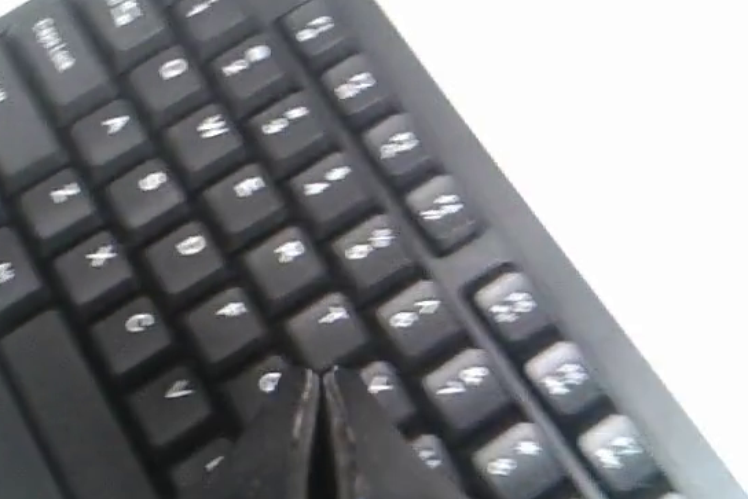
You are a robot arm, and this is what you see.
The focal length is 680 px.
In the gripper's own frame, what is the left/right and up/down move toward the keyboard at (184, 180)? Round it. It's 3 cm to the left and 4 cm up in the gripper's frame.
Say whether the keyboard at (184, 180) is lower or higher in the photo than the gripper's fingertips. In the photo, the keyboard at (184, 180) appears higher than the gripper's fingertips.
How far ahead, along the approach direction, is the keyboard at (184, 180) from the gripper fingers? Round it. Still 6 cm.
